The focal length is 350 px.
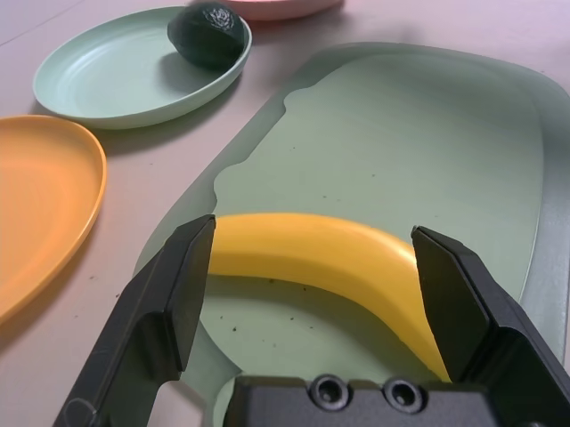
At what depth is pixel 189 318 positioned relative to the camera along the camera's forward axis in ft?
0.310

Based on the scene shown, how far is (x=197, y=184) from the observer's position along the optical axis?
250 millimetres

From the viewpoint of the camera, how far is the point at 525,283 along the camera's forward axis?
0.178 m

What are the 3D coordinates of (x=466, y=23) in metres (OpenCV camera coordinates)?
(0.183, -0.193, 0.351)

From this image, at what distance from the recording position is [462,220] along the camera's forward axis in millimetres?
206

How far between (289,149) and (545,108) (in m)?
0.191

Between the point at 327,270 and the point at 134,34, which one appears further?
the point at 134,34

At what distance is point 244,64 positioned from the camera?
312 millimetres

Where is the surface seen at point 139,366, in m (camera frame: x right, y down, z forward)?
(-0.032, 0.033, 0.076)

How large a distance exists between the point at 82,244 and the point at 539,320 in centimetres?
26.1

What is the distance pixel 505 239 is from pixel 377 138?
10.9cm

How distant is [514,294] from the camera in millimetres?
175

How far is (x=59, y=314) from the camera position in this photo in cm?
19.8

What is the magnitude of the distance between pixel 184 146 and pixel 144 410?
227 mm

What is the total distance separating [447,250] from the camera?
0.334 ft

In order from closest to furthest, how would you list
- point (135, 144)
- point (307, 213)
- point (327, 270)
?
point (327, 270)
point (307, 213)
point (135, 144)

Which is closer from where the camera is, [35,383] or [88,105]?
[35,383]

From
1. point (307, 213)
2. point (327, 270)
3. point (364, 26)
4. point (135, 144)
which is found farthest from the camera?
point (364, 26)

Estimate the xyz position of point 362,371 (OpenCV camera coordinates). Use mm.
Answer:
(35, 71, 158)

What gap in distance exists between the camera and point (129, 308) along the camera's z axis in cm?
7.9

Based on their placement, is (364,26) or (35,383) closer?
(35,383)

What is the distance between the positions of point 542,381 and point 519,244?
0.146 metres

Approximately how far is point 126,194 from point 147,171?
2.5 centimetres
